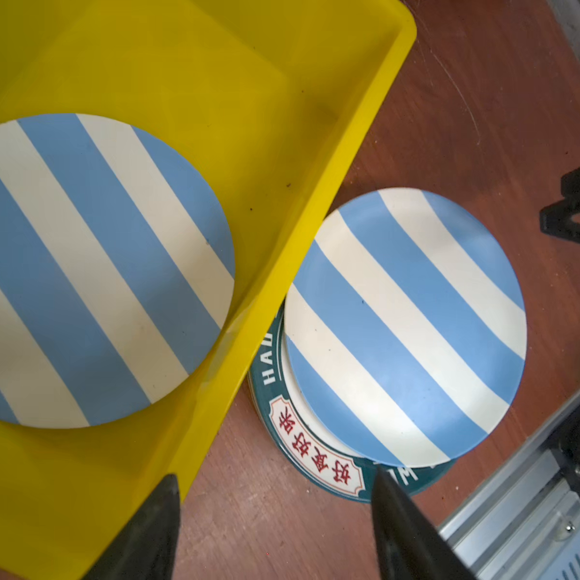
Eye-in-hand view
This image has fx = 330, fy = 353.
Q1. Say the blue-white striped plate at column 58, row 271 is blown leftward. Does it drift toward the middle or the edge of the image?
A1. the edge

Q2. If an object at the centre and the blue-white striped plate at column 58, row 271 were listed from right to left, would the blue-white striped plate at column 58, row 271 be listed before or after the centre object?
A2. after

